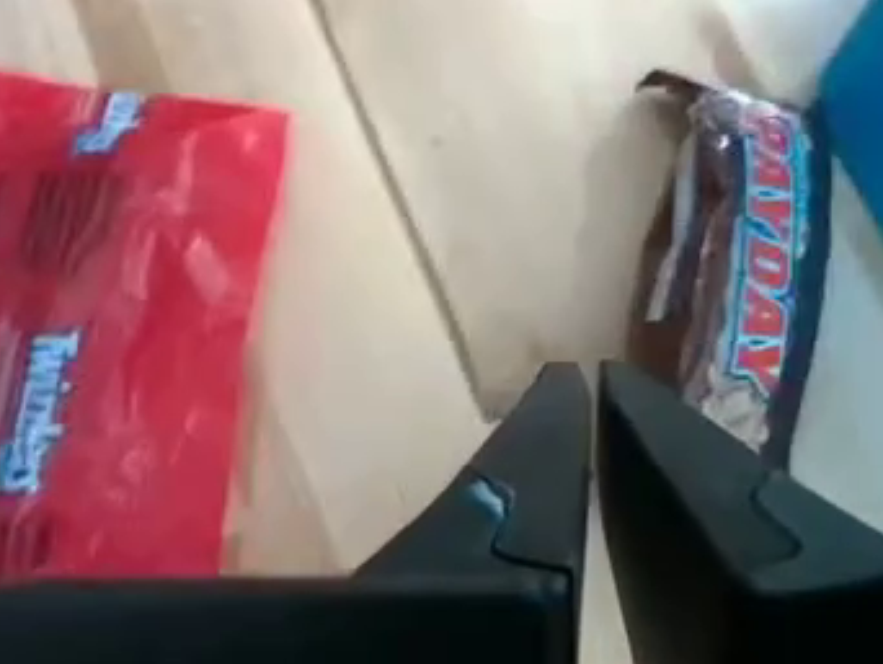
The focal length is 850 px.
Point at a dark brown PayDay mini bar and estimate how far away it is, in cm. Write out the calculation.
Location: (729, 293)
Edges: (641, 266), (824, 271)
Apparent size = √((824 − 641)² + (271 − 266)²) = 183 px
Actual size ≈ 3.5 cm
Depth = focal length × actual size / apparent size = 850 × 3.5 / 183 = 16.3 cm
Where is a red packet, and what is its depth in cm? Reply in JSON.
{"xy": [24, 458], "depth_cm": 13.0}
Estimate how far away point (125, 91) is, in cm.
16.1
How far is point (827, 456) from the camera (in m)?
0.164
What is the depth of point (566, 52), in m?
0.182
